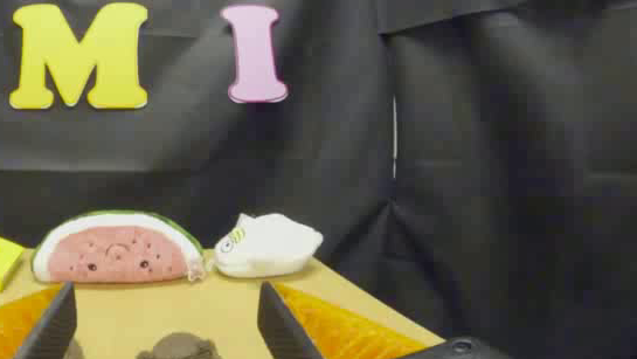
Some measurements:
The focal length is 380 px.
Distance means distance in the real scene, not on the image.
The point at (275,99) lies at a distance from the point at (291,144) of about 0.144 meters.
The depth of the point at (291,144) is 1.021 meters.
Relative to the camera, the point at (220,247) sits at a depth of 0.687 meters.
The picture puts the point at (275,99) at a depth of 0.974 meters.
The direct distance between the point at (379,207) and the point at (366,190) works out to 0.080 meters.
The picture puts the point at (379,207) at a depth of 1.130 meters.
The range from the camera to the point at (202,56) is 0.873 meters.
